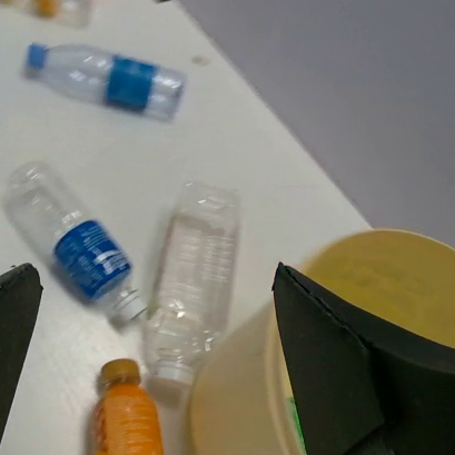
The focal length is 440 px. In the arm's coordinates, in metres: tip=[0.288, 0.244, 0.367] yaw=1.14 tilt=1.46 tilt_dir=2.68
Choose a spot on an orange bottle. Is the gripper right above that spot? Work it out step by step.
Orange bottle: pixel (126, 425)
Where the gripper would land: (79, 423)
Offset right in the picture ≈ 0.038 m
Offset up in the picture ≈ -0.008 m
Picture right, in the arm's axes = (cos(yaw), sin(yaw)) = (cos(1.14), sin(1.14)) = (0.418, 0.909)
Picture up, in the arm's axes = (-sin(yaw), cos(yaw)) = (-0.909, 0.418)
Move = offset right × picture right + offset up × picture up = 0.038 × (0.418, 0.909) + (-0.008) × (-0.909, 0.418) = (0.023, 0.031) m
Target = tip + move = (0.288, 0.244) + (0.023, 0.031) = (0.311, 0.275) m
Distance to move = √(0.023² + 0.031²) = 0.039 m
Lined up (within 0.02 m)? 0.039 ≥ 0.02, so no
